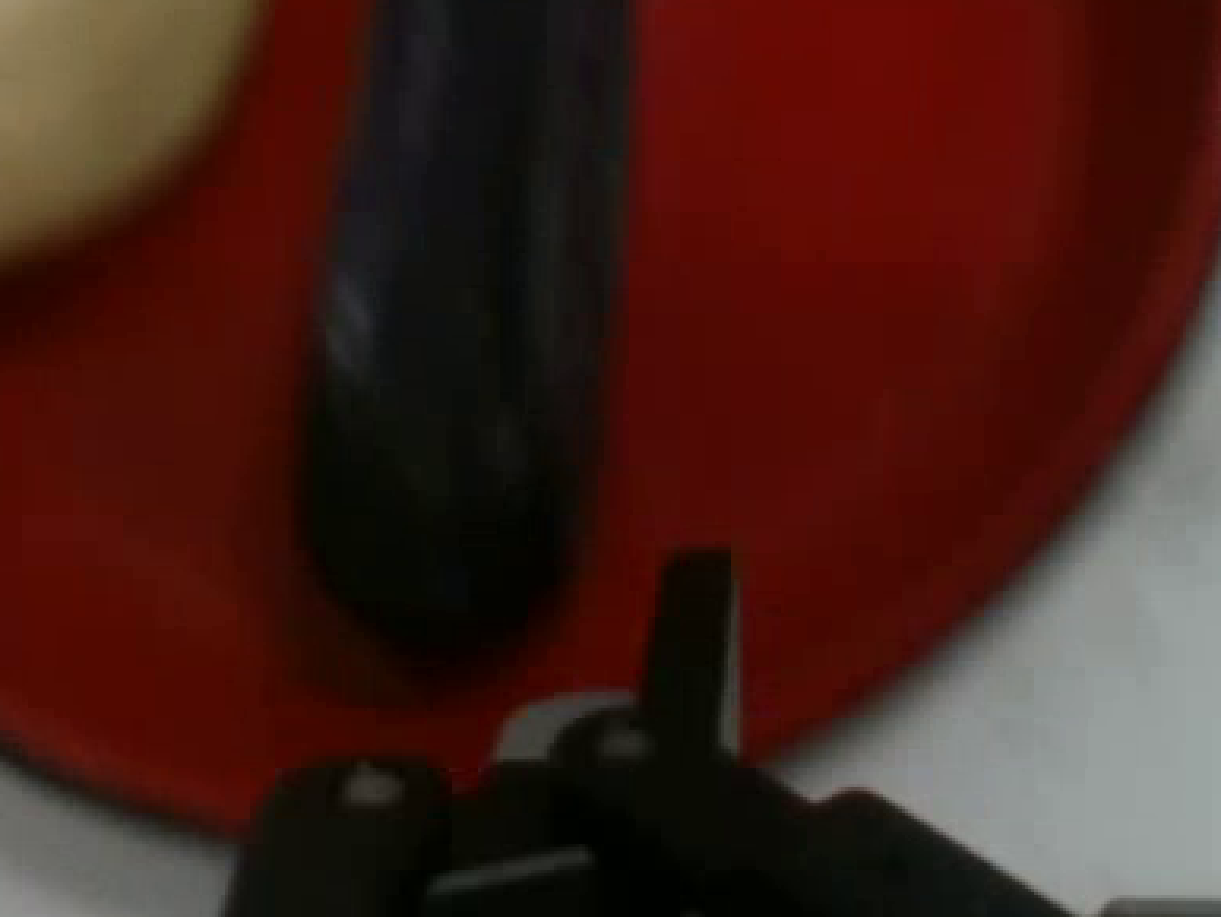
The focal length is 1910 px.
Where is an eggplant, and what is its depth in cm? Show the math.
Pixel: (463, 327)
Edges: (370, 56), (628, 87)
Size in the image = √((628 − 370)² + (87 − 56)²) = 260 px
Physical size ≈ 3.9 cm
Distance = focal length × physical size / size in the image = 1910 × 3.9 / 260 = 28.6 cm
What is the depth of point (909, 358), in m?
0.29
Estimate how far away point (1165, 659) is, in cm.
27.9
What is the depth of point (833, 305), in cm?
29.3
